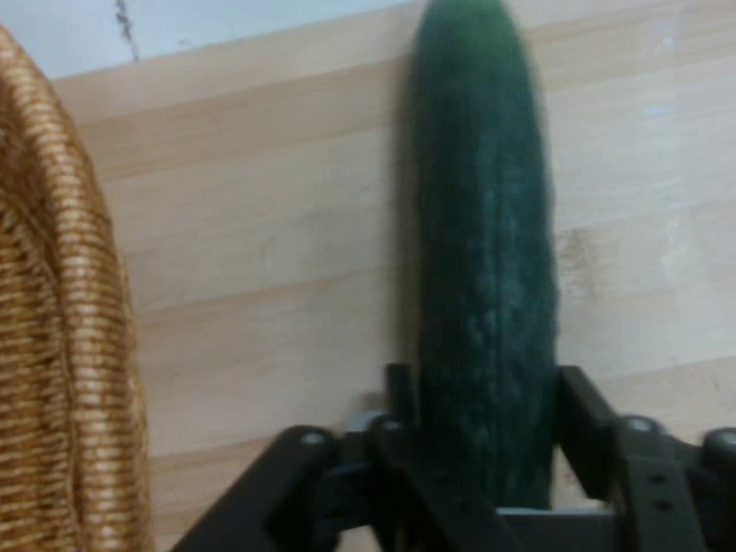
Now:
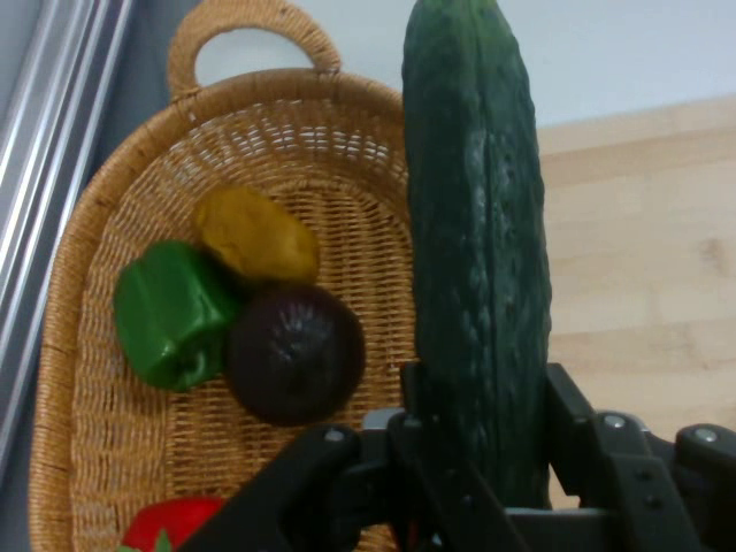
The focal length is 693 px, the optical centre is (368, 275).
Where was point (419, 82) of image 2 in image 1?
moved
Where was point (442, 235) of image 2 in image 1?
moved
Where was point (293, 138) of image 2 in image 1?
out of view
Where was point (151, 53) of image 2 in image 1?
out of view
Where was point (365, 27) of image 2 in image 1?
out of view
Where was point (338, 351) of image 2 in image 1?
out of view
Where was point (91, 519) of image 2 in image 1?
out of view
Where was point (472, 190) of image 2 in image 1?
moved
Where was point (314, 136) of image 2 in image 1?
out of view
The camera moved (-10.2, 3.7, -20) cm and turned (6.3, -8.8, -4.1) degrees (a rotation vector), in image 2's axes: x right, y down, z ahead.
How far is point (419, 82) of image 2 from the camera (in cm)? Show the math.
Match in image 1: it moved, so can't triangulate
Estimated depth ≈ 16.3 cm
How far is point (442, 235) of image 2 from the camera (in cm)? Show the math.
Match in image 1: it moved, so can't triangulate
Estimated depth ≈ 15.4 cm
